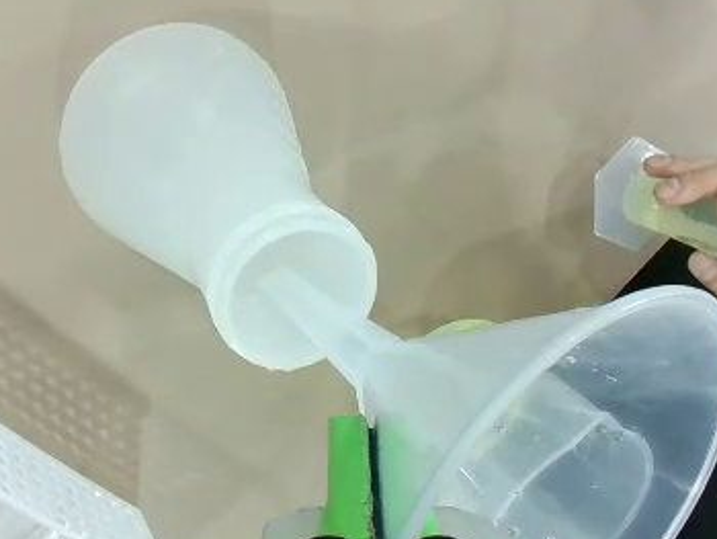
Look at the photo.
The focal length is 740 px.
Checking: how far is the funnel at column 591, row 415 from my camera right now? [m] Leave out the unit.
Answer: 0.162
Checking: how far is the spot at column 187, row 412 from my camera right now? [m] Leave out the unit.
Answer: 0.402
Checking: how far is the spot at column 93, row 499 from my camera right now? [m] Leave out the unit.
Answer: 0.372
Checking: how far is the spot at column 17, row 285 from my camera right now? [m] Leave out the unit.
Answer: 0.332
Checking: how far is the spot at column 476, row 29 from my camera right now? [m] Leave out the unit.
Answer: 0.379
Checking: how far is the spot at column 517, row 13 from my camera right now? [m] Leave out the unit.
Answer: 0.385
